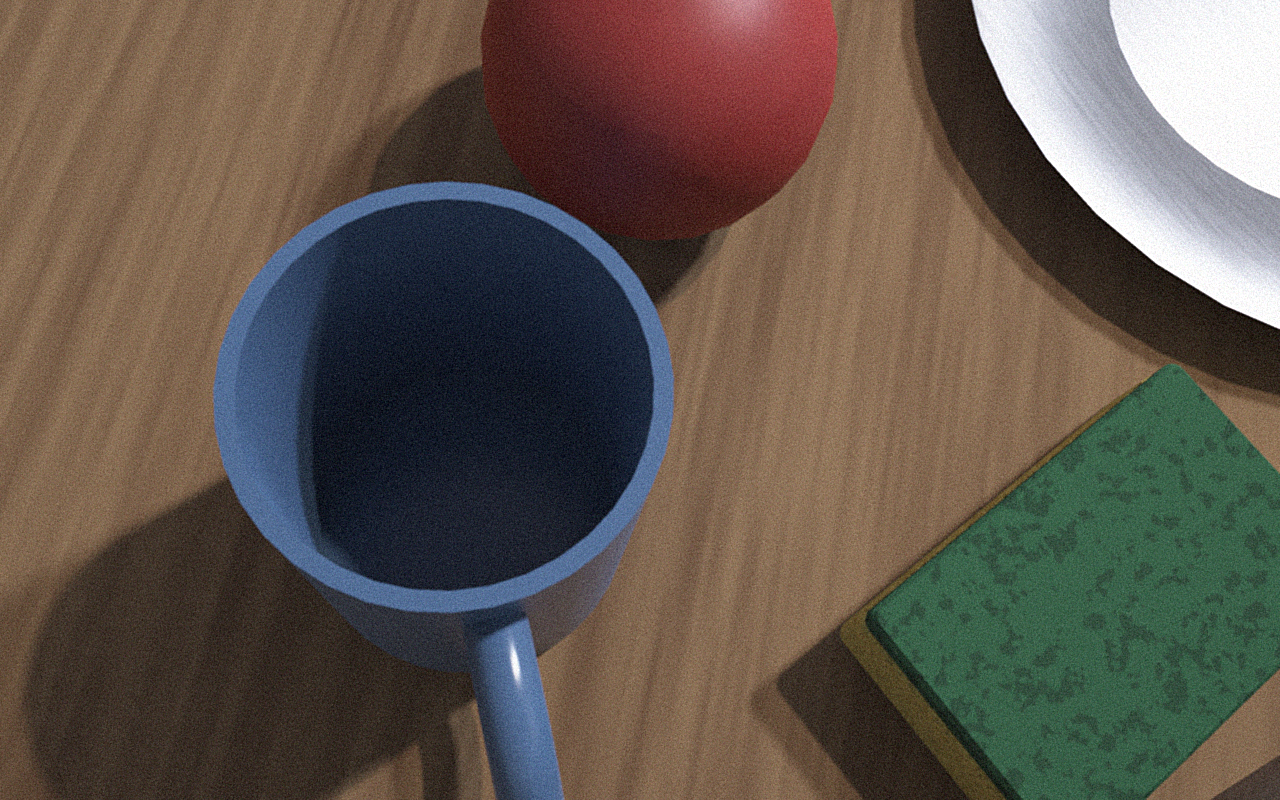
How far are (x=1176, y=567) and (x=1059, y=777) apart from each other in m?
0.05

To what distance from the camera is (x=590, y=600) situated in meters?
0.22

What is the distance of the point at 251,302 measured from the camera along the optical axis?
0.17 meters

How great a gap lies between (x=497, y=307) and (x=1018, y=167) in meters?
0.15

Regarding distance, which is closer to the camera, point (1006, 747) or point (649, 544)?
point (1006, 747)

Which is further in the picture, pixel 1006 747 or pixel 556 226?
pixel 1006 747

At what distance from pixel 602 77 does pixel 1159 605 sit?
0.491 ft

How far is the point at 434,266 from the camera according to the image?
206 millimetres

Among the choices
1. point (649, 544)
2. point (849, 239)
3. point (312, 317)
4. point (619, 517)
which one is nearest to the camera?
point (619, 517)

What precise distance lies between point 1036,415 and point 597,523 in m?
0.11

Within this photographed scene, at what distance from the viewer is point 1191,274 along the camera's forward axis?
0.27 m

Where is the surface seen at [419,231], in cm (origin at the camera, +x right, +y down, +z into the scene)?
(-3.6, -2.8, 19.3)

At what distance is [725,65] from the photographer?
219 mm

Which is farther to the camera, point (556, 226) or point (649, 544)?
point (649, 544)

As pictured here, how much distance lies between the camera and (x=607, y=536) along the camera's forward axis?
0.17 meters

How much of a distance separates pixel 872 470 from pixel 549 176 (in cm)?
9.7

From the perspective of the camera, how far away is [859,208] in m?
0.28

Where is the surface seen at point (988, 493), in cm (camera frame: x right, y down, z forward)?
(7.8, 2.1, 26.5)

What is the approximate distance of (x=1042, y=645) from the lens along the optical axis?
229mm

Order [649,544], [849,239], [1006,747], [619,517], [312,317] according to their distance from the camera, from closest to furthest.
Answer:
1. [619,517]
2. [312,317]
3. [1006,747]
4. [649,544]
5. [849,239]

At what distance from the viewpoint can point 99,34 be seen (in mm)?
280

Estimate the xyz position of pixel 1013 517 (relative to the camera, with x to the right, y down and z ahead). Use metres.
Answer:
(0.075, 0.024, 0.236)
